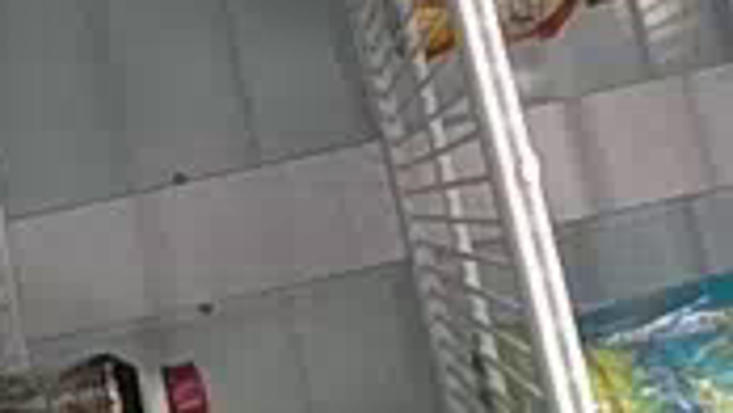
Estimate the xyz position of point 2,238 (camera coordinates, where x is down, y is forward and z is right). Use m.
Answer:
(0.022, 0.611, -0.248)

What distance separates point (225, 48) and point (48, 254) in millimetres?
192

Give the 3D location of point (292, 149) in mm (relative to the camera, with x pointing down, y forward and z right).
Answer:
(-42, 662, -55)

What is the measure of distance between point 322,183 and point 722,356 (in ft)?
1.073

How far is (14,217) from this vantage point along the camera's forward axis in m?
0.634

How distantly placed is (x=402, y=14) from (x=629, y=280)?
0.292 meters

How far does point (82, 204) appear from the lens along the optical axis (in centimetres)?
63.7

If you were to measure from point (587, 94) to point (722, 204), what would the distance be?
123 millimetres

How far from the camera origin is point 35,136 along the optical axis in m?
0.642

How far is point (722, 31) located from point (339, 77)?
284mm

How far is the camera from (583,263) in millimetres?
664

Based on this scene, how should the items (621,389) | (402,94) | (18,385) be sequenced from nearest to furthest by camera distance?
(621,389), (18,385), (402,94)

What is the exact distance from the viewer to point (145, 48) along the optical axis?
2.127ft

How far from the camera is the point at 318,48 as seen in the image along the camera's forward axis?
0.662m

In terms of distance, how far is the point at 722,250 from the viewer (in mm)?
674

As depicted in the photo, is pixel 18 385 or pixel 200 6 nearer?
pixel 18 385

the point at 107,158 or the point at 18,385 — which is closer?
the point at 18,385

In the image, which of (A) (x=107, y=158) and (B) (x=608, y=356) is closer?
(B) (x=608, y=356)

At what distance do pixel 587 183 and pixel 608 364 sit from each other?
29.0 cm

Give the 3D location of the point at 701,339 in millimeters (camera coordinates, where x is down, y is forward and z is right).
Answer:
(51, 384, 132)

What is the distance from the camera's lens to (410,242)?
0.641 meters

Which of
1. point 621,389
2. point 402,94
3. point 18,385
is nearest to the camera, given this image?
point 621,389

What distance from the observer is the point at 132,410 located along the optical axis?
449mm
